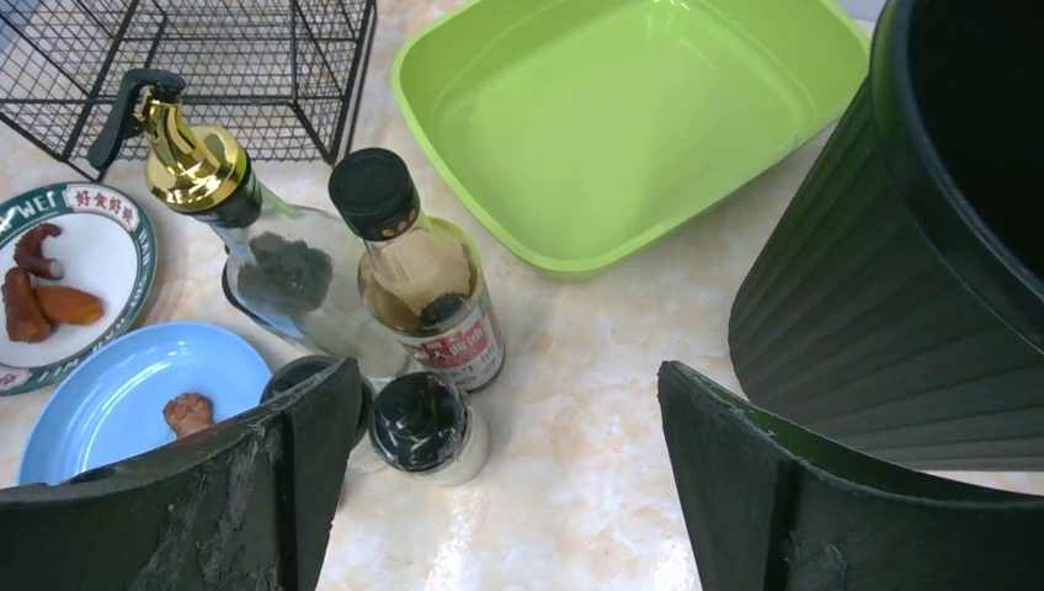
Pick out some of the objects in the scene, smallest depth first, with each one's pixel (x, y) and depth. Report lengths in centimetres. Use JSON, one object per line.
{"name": "black trash can", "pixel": [894, 310], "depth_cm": 21.0}
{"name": "glass bottle with black cap", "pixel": [291, 267], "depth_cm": 24.6}
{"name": "glass bottle with black cap", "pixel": [420, 275], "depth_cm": 25.0}
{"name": "small jar with black lid", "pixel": [425, 426], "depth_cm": 29.4}
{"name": "brown fried chicken piece", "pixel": [187, 414], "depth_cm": 41.0}
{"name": "blue plate", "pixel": [108, 409], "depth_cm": 42.1}
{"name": "brown fried chicken piece", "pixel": [26, 321], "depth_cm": 43.1}
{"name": "brown fried chicken piece", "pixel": [60, 304], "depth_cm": 44.6}
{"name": "brown fried chicken piece", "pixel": [27, 255], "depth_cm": 46.5}
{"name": "white plate green rim", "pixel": [106, 248], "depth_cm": 47.9}
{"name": "green plastic tray", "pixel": [580, 133], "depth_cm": 50.4}
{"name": "black wire basket", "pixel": [286, 78], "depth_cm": 55.4}

